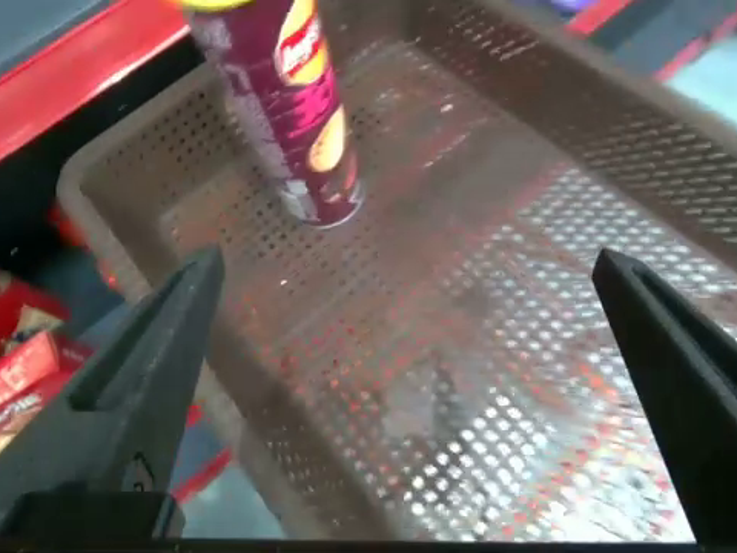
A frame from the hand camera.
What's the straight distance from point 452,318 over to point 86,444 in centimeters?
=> 34.1 centimetres
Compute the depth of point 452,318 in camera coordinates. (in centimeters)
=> 39.5 centimetres
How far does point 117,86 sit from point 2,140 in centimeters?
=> 8.8 centimetres
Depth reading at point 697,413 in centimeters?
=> 8.4 centimetres
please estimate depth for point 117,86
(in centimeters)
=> 37.9 centimetres
